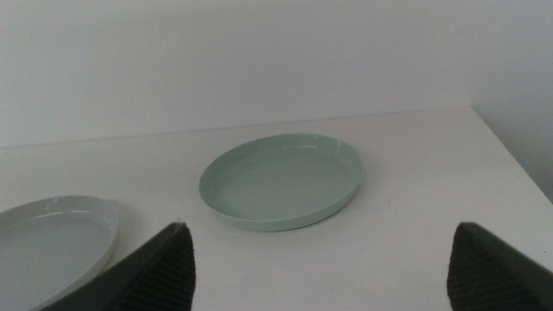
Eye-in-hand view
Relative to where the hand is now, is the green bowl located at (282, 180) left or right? Left.
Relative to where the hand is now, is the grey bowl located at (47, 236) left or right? Left.
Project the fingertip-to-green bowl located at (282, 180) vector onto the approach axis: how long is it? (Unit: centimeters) Around 34.4 centimeters.
